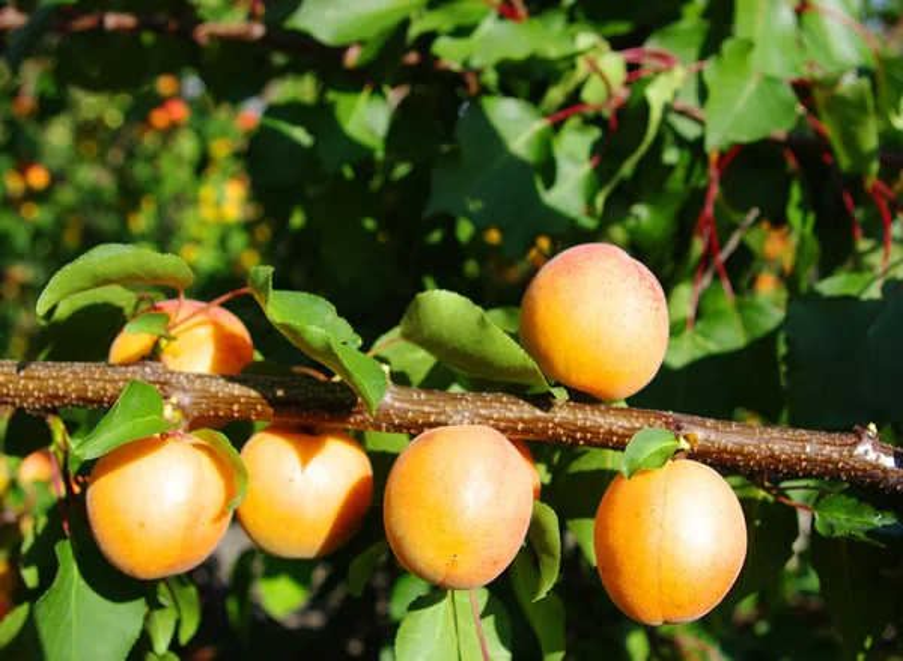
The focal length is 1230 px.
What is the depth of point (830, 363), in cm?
43.7
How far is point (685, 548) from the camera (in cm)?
33.4
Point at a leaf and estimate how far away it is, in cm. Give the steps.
Location: (498, 172)
Endpoints: (488, 97), (509, 256)
Apparent size = √((509 − 488)² + (256 − 97)²) = 160 px
Actual size ≈ 6.2 cm
Distance = focal length × actual size ÷ apparent size = 1230 × 6.2 ÷ 160 = 47.7 cm
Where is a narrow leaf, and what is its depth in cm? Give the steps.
Location: (113, 273)
Endpoints: (47, 283), (184, 262)
Apparent size = √((184 − 47)² + (283 − 262)²) = 139 px
Actual size ≈ 4.1 cm
Distance = focal length × actual size ÷ apparent size = 1230 × 4.1 ÷ 139 = 36.3 cm
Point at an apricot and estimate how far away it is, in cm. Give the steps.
Location: (670, 542)
Endpoints: (641, 622), (697, 463)
Apparent size = √((697 − 641)² + (622 − 463)²) = 169 px
Actual size ≈ 4.6 cm
Distance = focal length × actual size ÷ apparent size = 1230 × 4.6 ÷ 169 = 33.5 cm
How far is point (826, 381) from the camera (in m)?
0.434
